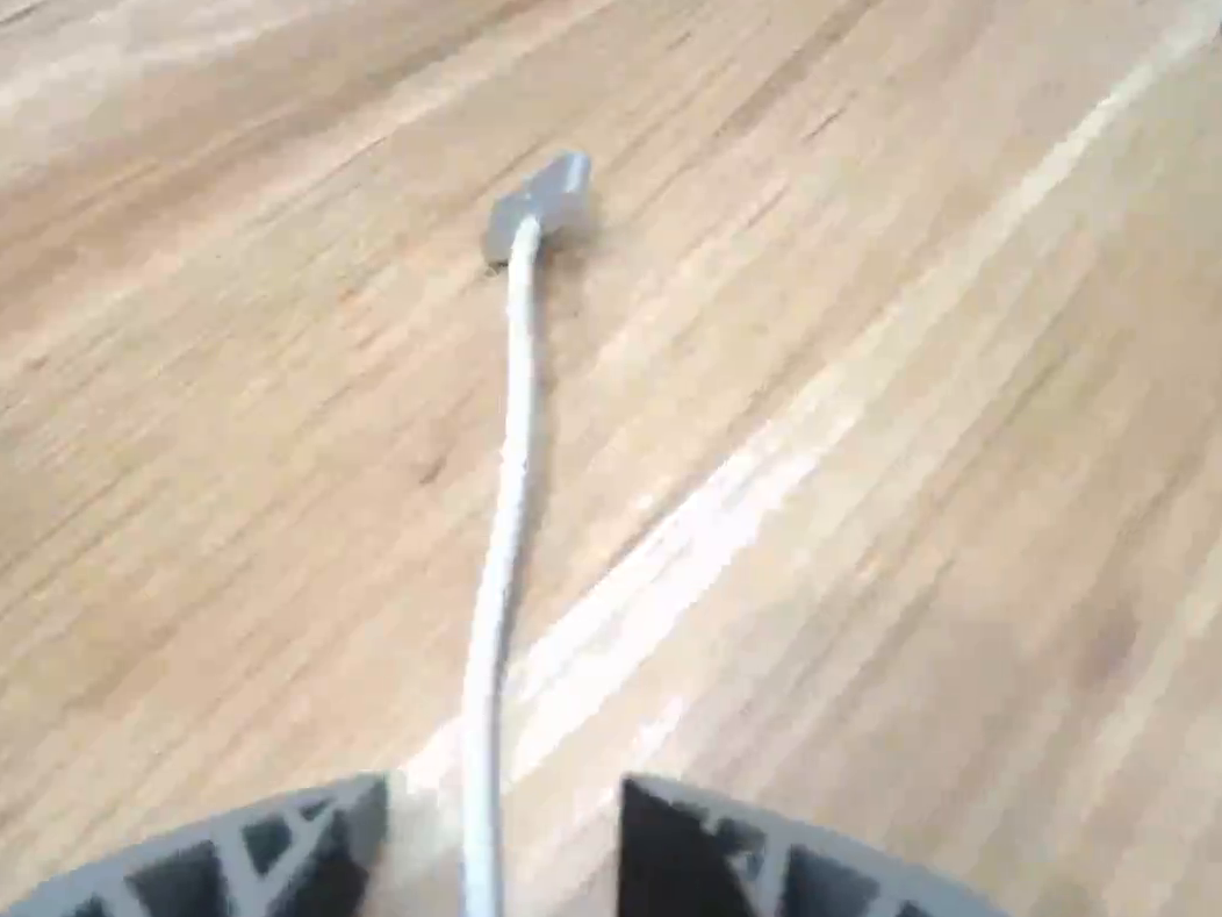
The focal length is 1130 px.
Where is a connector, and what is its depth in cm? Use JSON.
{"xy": [550, 200], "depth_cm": 17.3}
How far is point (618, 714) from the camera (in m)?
0.127
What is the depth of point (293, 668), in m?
0.133
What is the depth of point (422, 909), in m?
0.114
